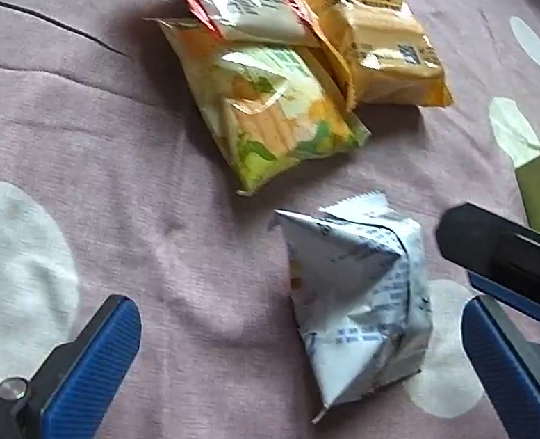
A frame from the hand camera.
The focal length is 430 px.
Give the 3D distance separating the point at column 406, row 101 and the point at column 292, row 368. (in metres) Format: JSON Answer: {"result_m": 0.161}
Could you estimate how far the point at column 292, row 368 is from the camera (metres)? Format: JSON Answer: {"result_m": 0.157}
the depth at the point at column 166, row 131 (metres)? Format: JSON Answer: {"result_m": 0.170}
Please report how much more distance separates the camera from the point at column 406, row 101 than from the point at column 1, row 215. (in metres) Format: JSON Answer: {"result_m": 0.101}
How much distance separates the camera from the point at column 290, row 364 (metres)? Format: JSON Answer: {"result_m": 0.158}
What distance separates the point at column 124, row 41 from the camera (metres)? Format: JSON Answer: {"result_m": 0.174}
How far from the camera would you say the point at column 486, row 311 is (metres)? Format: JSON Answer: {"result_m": 0.099}
